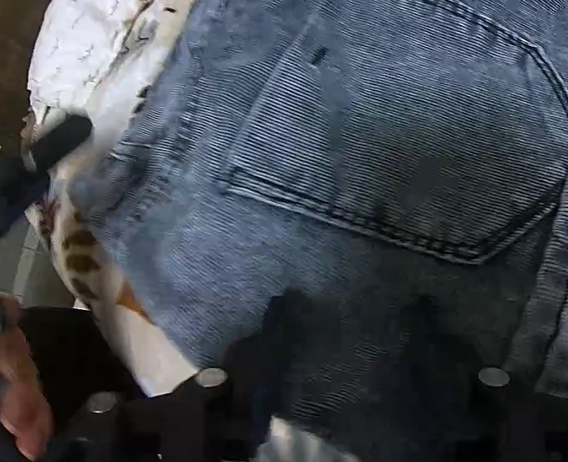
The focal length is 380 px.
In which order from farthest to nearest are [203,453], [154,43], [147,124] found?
[154,43]
[147,124]
[203,453]

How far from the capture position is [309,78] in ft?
0.47

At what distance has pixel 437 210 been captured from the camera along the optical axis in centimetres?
11.7

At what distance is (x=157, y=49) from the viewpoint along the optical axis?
25.0cm

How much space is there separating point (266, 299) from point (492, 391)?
83mm

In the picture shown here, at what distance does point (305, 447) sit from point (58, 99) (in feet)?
1.36

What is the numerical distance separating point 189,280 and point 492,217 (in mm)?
116

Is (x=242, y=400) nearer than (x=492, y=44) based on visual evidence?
Yes

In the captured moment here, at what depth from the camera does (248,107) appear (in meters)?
0.15

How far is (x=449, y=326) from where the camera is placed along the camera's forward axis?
107 mm

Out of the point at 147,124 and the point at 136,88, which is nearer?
the point at 147,124

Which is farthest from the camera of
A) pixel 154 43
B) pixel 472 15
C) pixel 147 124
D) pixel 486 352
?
pixel 154 43

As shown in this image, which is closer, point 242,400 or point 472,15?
point 242,400

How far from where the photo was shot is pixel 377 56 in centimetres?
13.5

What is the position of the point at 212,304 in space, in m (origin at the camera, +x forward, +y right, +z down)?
(0.142, -0.028, 0.028)

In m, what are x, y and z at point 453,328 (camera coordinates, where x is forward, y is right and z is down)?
(0.106, 0.052, 0.031)

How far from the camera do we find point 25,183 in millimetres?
124

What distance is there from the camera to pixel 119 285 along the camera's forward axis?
23.1cm

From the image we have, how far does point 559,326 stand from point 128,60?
0.37 metres

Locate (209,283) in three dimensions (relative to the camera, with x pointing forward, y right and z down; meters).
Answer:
(0.145, -0.029, 0.021)

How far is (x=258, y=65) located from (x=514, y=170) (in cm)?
10.9

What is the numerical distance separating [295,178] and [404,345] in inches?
2.83

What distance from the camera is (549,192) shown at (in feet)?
0.33
